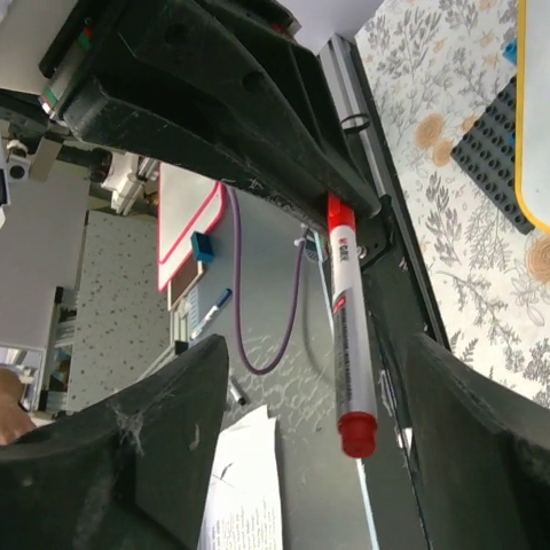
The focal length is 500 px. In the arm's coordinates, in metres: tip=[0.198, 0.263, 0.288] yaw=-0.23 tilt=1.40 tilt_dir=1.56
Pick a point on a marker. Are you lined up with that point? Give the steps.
Marker: at (352, 354)
Where the gripper would land if lowered vertically: (336, 346)
Offset right in the picture ≈ 0.008 m
Offset up in the picture ≈ -0.005 m
Picture right, in the arm's axes = (cos(yaw), sin(yaw)) = (cos(-0.23), sin(-0.23)) = (0.974, -0.228)
Picture up, in the arm's axes = (-sin(yaw), cos(yaw)) = (0.228, 0.974)
Move = offset right · picture right + offset up · picture up = 0.008 · (0.974, -0.228) + (-0.005) · (0.228, 0.974) = (0.007, -0.007) m
Goal = tip + move = (0.198, 0.263) + (0.007, -0.007) = (0.205, 0.256) m
Distance to move = √(0.007² + (-0.007)²) = 0.010 m
Lined up (within 0.02 m)? 0.010 < 0.02, so yes
